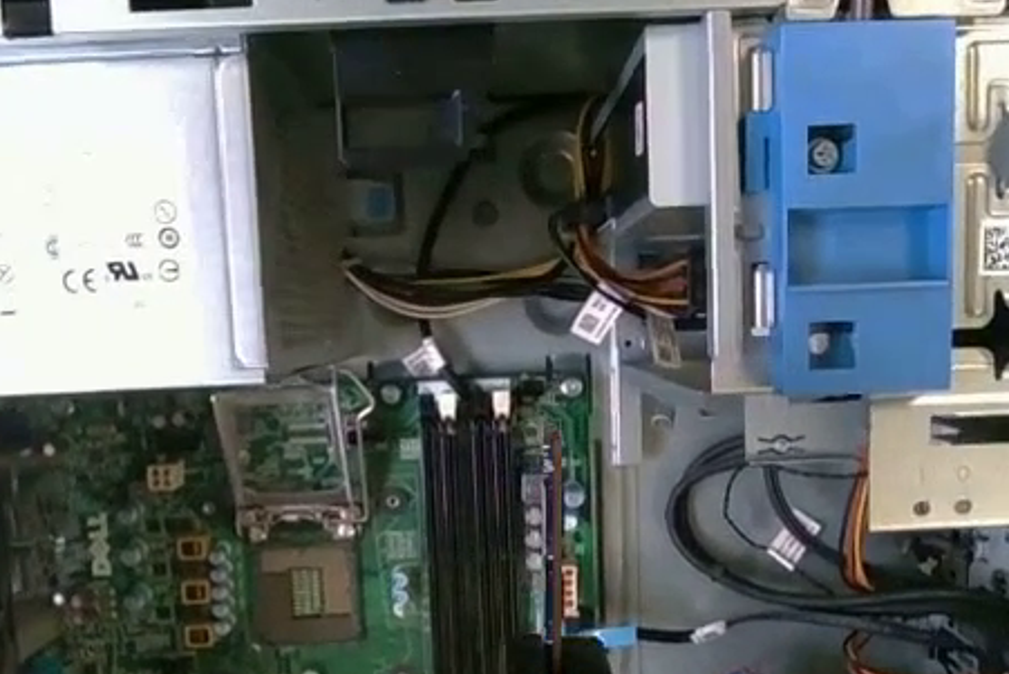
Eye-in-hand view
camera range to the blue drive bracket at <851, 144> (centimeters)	19.7
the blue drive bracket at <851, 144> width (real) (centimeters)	4.5
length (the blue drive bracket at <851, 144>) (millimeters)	81
